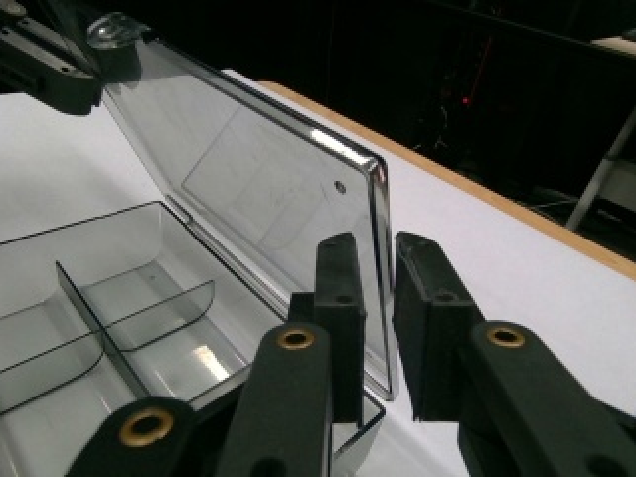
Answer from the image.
**Quick one: pixel (x=519, y=62) or pixel (x=8, y=48), which is farther out from the camera?**
pixel (x=519, y=62)

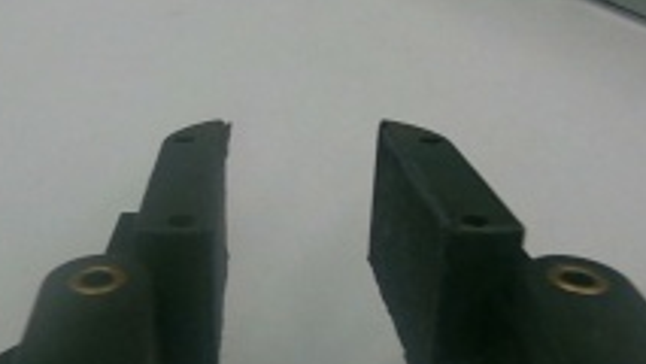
**Quick one: pixel (x=626, y=225) or pixel (x=22, y=89), which is farther out from the camera?**
pixel (x=22, y=89)

